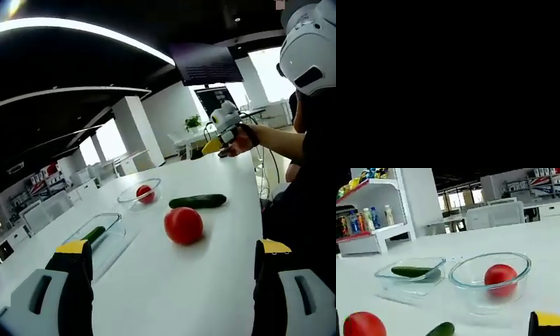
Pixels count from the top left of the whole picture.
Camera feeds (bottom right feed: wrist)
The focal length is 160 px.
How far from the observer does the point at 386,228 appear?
112.7 cm

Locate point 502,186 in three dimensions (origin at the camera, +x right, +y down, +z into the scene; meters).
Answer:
(2.324, -2.698, 6.242)

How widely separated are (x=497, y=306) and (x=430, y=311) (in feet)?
0.439

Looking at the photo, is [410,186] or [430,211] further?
[430,211]

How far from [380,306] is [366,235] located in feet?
2.702

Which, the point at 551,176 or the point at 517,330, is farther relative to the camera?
the point at 551,176

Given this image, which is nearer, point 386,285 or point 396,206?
point 386,285

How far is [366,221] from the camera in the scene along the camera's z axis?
1073mm

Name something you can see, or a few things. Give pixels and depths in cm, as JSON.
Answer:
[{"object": "cucumber", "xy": [410, 271], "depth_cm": 48.3}]

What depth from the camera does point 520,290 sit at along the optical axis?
293 millimetres

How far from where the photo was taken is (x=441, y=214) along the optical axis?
3.793 metres

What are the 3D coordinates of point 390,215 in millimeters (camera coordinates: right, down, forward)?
(-473, -292, 1259)

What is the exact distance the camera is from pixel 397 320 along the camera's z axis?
1.001 ft

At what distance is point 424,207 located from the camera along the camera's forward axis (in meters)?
3.256

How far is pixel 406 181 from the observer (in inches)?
112.26

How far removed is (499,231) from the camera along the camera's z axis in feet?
3.130

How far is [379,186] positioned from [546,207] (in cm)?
209.7

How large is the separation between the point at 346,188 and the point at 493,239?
51.93 inches
